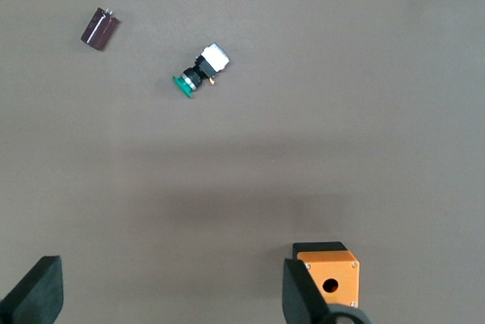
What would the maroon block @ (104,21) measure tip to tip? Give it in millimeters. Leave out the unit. 53
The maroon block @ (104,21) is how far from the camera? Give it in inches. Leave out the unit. 20.0
